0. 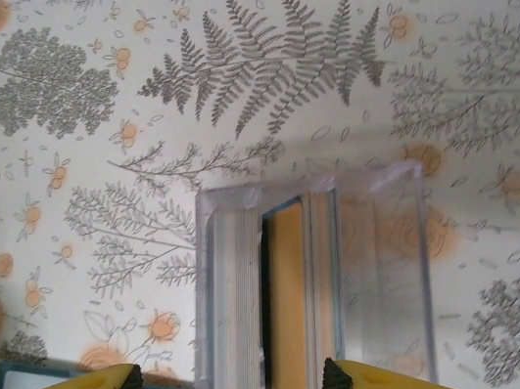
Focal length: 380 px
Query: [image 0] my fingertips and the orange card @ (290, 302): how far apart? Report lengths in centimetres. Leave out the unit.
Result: 6.7
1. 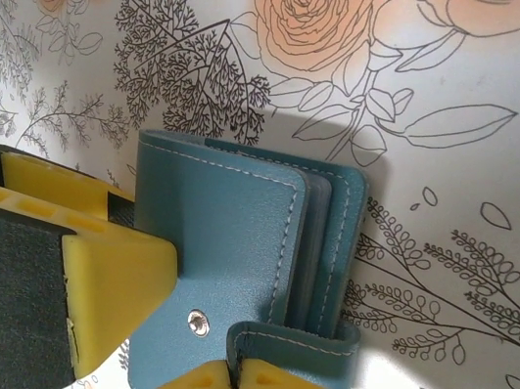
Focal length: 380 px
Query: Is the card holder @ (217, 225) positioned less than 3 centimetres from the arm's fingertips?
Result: No.
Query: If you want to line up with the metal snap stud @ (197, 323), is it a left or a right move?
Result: left
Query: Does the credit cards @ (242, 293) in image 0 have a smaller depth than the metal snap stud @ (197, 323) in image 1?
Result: No.
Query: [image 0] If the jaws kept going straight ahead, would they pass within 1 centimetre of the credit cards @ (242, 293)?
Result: No.
